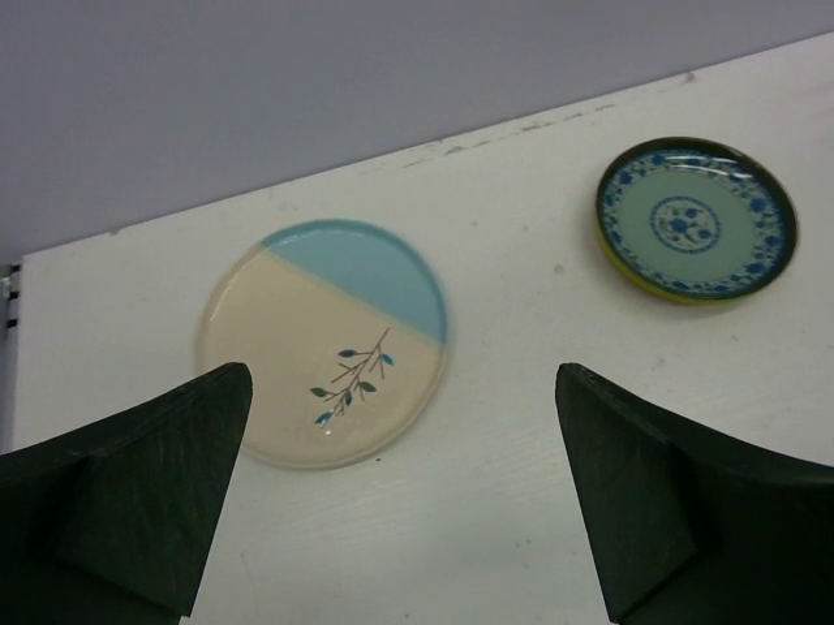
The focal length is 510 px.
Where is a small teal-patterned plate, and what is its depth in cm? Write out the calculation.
Location: (696, 222)
Opposite edges: (597, 220), (795, 220)
Span in the image = 795 - 597 = 198 px
True span ≈ 14.8 cm
Depth = focal length × true span / span in the image = 510 × 14.8 / 198 = 38.1 cm
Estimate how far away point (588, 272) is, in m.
0.410
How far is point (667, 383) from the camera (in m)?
0.372
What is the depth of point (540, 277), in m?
0.412
